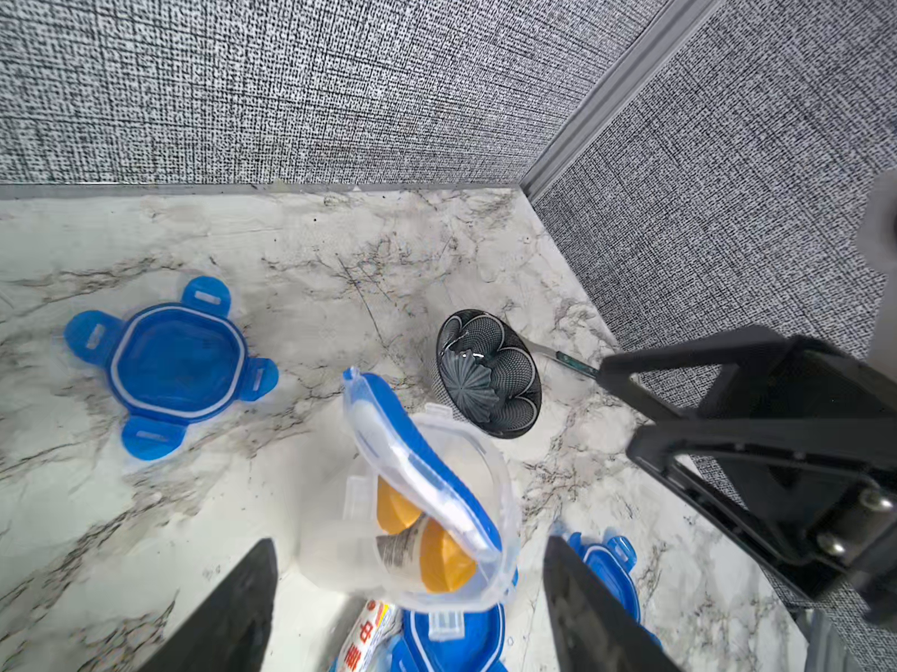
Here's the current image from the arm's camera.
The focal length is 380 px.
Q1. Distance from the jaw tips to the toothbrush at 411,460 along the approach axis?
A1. roughly 1.9in

